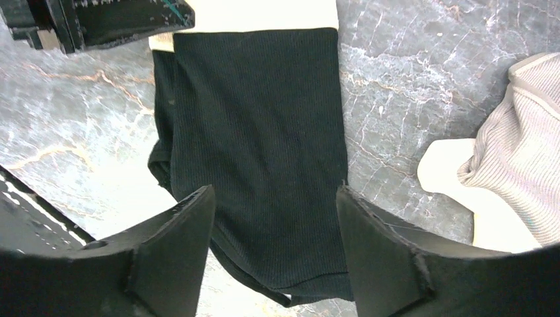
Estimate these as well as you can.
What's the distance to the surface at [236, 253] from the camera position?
Estimated at 21.0 cm.
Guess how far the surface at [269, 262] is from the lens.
I'd estimate 20.8 cm.
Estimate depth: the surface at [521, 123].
About 18.4 cm from the camera.
